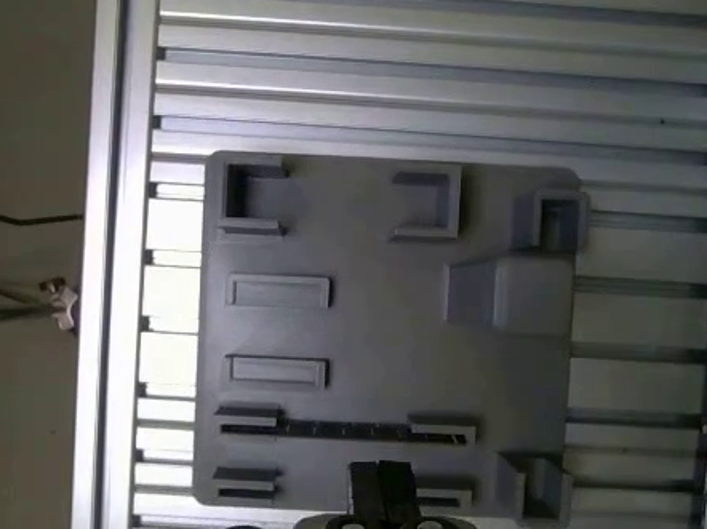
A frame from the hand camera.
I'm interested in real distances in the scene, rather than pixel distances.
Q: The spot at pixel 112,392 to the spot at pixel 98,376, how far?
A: 1.3 centimetres
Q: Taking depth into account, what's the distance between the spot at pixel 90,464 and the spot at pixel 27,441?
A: 86.8 centimetres
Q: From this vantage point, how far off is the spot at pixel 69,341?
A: 109.3 centimetres
